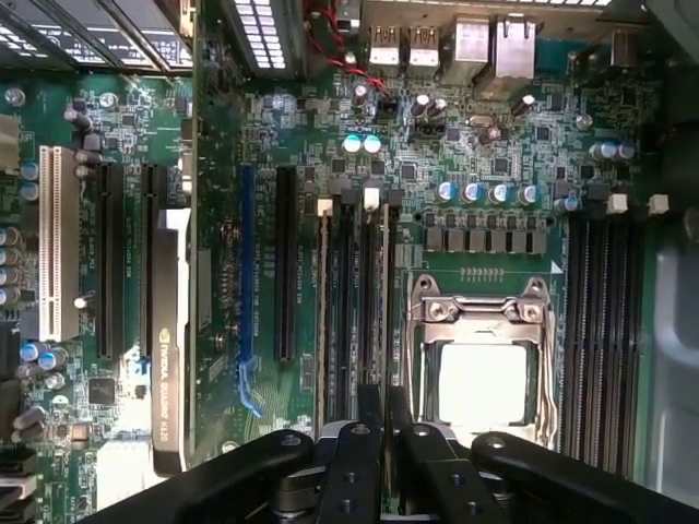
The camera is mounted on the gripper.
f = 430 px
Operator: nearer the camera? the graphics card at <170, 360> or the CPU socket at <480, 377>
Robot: graphics card
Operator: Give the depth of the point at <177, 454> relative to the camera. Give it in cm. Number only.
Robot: 13.7
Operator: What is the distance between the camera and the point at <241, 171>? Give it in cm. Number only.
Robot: 18.9
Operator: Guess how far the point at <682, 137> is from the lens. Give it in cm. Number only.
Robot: 20.2
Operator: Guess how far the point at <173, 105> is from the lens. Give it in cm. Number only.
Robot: 20.1
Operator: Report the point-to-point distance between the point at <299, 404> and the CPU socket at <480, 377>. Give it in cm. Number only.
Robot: 8.8
